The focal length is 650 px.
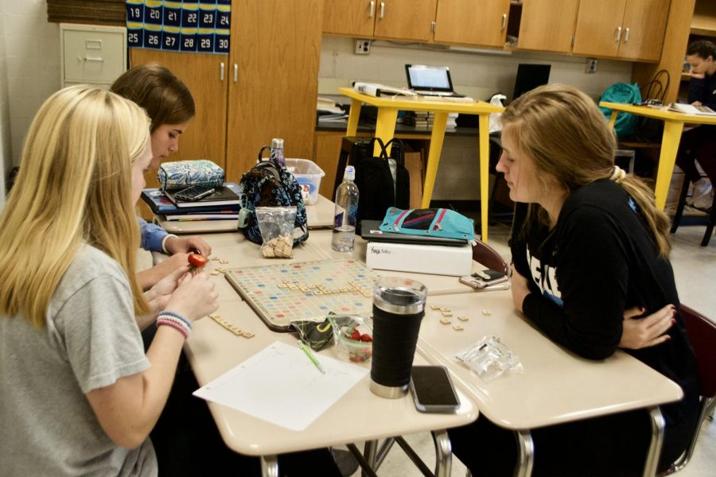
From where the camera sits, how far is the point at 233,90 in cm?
407

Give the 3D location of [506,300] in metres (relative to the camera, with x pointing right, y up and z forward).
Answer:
(0.40, -0.17, 1.75)

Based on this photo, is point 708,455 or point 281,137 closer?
point 708,455

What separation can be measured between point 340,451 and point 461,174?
148 inches

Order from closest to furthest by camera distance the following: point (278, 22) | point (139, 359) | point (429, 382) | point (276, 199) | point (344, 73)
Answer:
point (139, 359)
point (429, 382)
point (276, 199)
point (278, 22)
point (344, 73)

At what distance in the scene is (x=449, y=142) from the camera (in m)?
5.45

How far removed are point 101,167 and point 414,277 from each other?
3.28ft

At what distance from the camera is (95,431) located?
1061 mm

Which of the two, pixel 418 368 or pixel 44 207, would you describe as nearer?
pixel 44 207

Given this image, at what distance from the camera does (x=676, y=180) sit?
18.6 ft

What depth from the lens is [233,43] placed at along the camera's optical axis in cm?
399

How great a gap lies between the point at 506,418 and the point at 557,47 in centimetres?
459

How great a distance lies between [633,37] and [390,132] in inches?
108

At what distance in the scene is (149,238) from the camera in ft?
6.44

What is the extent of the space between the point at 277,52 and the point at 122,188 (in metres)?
3.19

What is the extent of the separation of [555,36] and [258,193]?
12.8ft

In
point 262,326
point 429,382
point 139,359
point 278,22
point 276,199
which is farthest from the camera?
point 278,22

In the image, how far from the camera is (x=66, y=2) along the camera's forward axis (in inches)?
145

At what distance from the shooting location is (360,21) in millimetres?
4555

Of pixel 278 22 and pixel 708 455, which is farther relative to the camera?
pixel 278 22

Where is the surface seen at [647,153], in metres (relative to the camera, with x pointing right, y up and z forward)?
(2.52, 0.74, 5.68)

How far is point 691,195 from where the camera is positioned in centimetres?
568

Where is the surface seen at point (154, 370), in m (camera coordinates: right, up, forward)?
(-0.35, -0.23, 1.11)
